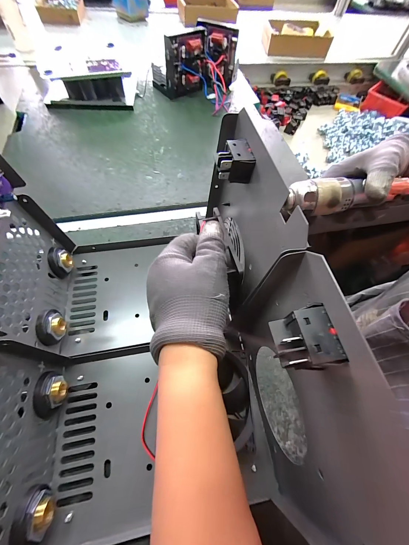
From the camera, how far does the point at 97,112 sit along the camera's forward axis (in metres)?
0.51

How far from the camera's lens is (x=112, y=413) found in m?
0.23

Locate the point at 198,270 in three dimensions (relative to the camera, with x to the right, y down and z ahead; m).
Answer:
(-0.004, -0.001, 0.167)

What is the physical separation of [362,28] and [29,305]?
5.693 feet

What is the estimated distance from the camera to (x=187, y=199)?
0.40 m

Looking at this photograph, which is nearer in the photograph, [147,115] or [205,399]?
[205,399]

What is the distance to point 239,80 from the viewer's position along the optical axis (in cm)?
63.1

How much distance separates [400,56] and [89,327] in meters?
1.32

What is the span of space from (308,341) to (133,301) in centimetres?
23.5

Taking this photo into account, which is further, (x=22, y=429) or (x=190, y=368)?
(x=22, y=429)

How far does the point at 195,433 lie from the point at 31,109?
709 mm

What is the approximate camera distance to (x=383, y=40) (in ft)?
3.60

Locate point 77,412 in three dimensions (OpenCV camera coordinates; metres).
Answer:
(-0.131, 0.145, 0.229)

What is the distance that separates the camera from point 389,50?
44.27 inches

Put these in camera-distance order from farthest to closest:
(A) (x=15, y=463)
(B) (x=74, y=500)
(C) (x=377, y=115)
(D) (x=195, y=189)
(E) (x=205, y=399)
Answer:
1. (C) (x=377, y=115)
2. (D) (x=195, y=189)
3. (B) (x=74, y=500)
4. (A) (x=15, y=463)
5. (E) (x=205, y=399)

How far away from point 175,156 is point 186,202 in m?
0.14

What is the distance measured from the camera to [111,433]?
0.22 metres

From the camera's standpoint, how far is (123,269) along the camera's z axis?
31.5 centimetres

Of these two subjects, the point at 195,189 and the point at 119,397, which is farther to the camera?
the point at 195,189

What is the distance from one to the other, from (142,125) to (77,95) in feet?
0.53

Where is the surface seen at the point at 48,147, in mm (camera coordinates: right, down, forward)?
(-312, -250, 442)

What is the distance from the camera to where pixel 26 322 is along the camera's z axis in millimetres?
214

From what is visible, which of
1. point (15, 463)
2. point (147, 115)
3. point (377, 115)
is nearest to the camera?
point (15, 463)
